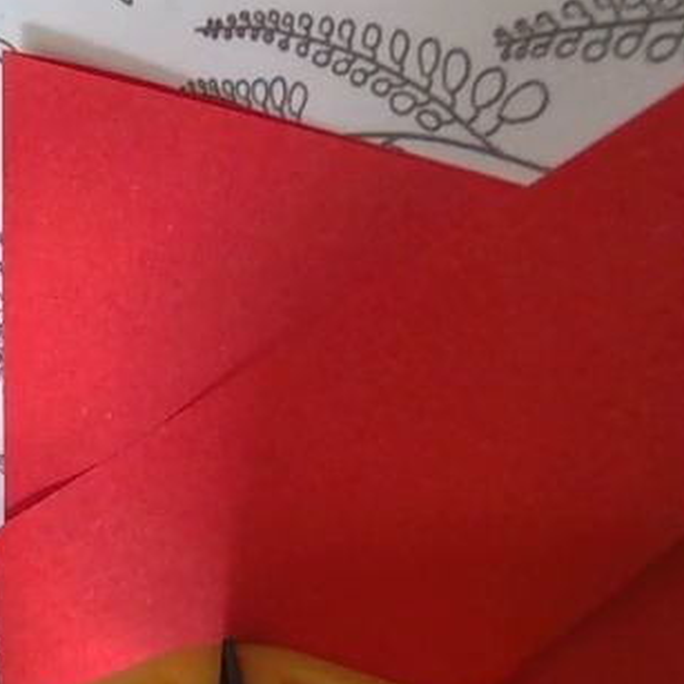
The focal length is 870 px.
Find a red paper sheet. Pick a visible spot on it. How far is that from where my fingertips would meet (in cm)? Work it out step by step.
Where the fingertips would meet: pixel (235, 680), depth ≈ 9.3 cm
Red paper sheet: pixel (468, 451), depth ≈ 6.6 cm
Ahead = object depth - fingertip depth = 6.6 - 9.3 = -2.7 cm
Right of the fingertips ≈ 1.7 cm
Down from the fingertips ≈ -2.8 cm
Distance = √(ahead² + right² + down²) = √((-2.7)² + 1.7² + (-2.8)²) = 4.2 cm
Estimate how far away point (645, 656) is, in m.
0.062
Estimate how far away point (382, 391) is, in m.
0.069
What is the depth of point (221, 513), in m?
0.085
